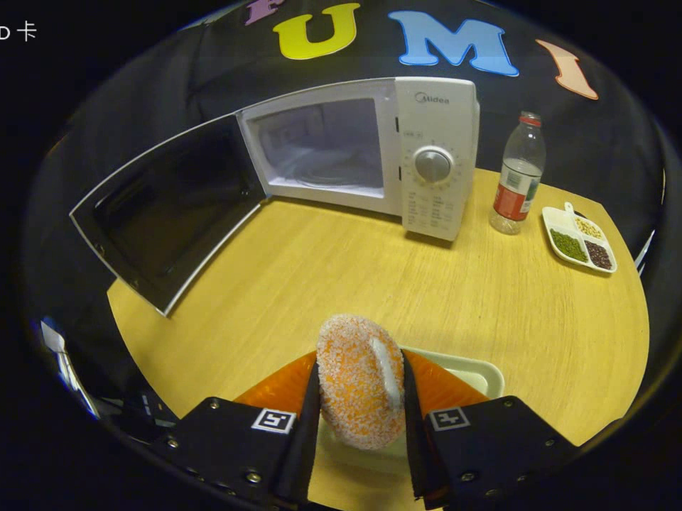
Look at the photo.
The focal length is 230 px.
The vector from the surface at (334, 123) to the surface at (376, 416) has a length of 0.36 metres.
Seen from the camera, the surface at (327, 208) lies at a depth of 0.41 metres.
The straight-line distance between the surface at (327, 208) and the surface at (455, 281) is 0.27 metres.
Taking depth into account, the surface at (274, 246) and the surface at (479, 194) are 0.40 metres apart.
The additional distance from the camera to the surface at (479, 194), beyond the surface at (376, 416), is 0.29 metres.
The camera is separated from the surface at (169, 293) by 0.29 metres.
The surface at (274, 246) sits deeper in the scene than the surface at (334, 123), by 0.09 metres.
